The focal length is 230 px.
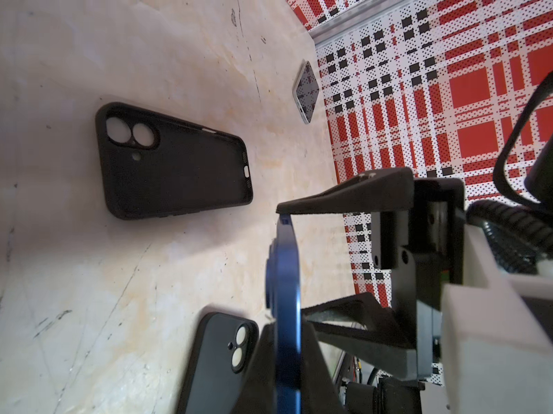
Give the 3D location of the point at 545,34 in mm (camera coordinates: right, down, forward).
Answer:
(562, -338, 454)

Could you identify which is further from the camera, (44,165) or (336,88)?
(336,88)

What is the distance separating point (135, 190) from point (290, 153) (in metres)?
0.276

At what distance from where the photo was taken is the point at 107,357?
0.145 meters

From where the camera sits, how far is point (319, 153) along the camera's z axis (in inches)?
21.34

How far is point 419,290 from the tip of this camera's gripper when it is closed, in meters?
0.083

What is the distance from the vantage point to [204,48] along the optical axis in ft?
0.826

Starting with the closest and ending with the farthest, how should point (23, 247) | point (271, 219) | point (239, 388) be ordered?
point (23, 247)
point (239, 388)
point (271, 219)

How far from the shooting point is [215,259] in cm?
22.7

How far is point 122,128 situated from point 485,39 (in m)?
0.736

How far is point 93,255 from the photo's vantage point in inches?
5.74

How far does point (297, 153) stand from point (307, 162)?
4.5cm

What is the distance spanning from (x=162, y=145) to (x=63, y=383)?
150 mm

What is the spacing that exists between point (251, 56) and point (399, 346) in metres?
0.357

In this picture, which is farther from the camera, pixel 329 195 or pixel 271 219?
pixel 271 219

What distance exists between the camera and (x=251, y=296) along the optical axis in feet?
0.874

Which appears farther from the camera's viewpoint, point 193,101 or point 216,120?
point 216,120

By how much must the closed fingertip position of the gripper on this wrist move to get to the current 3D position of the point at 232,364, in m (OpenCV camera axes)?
(-0.045, 0.092, 0.135)

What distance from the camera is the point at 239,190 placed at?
0.271m

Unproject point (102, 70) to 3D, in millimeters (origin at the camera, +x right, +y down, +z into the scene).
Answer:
(-118, -87, 163)

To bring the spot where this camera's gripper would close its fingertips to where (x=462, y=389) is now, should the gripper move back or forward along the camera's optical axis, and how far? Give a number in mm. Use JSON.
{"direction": "back", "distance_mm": 32}

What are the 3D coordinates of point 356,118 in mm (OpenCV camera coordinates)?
(232, -238, 657)

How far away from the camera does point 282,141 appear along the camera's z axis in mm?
384

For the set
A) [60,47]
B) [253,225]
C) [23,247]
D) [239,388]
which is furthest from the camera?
[253,225]

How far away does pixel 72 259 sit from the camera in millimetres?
137

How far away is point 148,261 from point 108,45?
0.477 ft

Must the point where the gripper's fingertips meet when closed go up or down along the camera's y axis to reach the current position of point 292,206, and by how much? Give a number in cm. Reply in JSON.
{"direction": "up", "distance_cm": 5.1}
